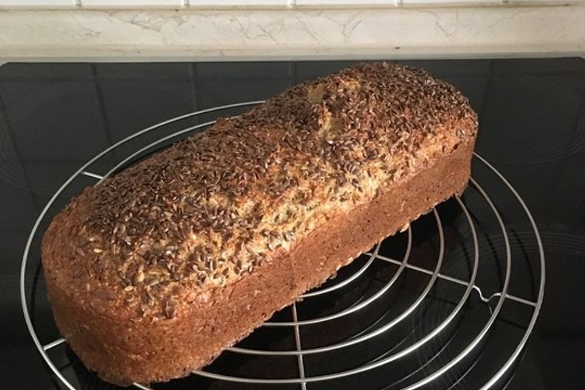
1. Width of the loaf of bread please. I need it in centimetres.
roughly 10.1 centimeters
